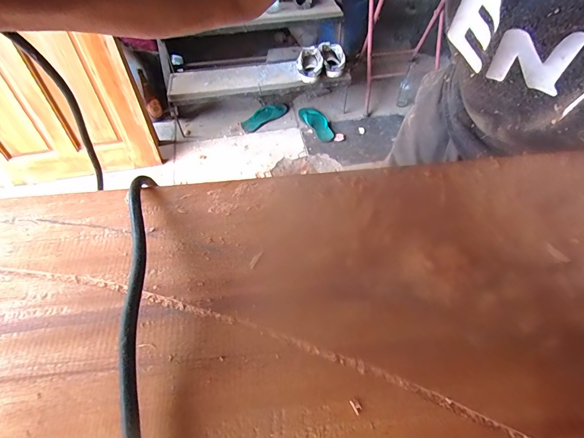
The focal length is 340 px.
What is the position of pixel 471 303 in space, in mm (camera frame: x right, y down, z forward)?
(108, 51, 203)

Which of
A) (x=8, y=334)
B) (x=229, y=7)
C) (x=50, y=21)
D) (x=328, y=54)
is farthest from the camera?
(x=328, y=54)

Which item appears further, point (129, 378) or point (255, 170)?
point (255, 170)

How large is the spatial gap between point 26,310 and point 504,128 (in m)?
0.42

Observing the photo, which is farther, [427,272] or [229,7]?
[229,7]

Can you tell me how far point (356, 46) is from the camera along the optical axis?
75.08 inches

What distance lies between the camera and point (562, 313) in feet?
0.66

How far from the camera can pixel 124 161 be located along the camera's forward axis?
4.707 ft

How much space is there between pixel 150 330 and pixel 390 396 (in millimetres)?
138

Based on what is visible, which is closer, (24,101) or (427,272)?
(427,272)

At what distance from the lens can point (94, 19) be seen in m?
0.24

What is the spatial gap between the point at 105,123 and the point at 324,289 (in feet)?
4.92

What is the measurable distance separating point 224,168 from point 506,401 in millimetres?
1442

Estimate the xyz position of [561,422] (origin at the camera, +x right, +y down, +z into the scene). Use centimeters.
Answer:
(13.5, 10.2, 16.9)

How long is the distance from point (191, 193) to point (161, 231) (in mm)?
38

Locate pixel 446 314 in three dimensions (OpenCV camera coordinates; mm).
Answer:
(91, 57, 199)

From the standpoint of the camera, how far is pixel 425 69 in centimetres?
198.1

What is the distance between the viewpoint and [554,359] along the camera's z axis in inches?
7.28

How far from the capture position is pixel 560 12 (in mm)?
194

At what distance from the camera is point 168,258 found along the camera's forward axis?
22.3 centimetres

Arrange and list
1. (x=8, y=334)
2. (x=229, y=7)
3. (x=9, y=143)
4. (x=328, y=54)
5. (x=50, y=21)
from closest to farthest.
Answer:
(x=8, y=334) < (x=50, y=21) < (x=229, y=7) < (x=9, y=143) < (x=328, y=54)

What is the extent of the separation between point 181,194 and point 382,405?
0.633 feet

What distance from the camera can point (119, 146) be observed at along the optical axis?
140.7 cm
